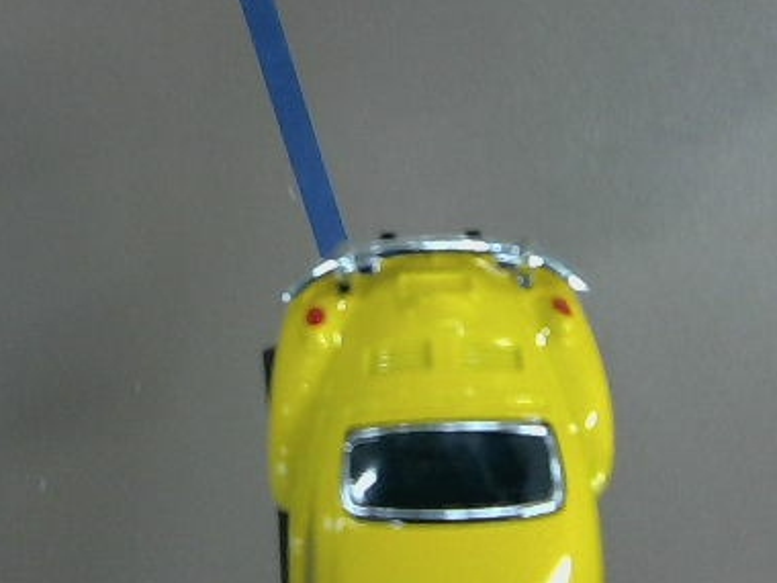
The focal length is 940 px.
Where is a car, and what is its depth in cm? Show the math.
Location: (442, 408)
Opposite edges: (271, 470), (611, 440)
Span in pixels = √((611 - 271)² + (470 - 440)²) = 341 px
Physical span ≈ 4.4 cm
Distance from the camera = focal length × physical span / span in pixels = 940 × 4.4 / 341 = 12.1 cm
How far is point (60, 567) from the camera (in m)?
0.31
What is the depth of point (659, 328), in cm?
31.6
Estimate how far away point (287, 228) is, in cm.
30.2
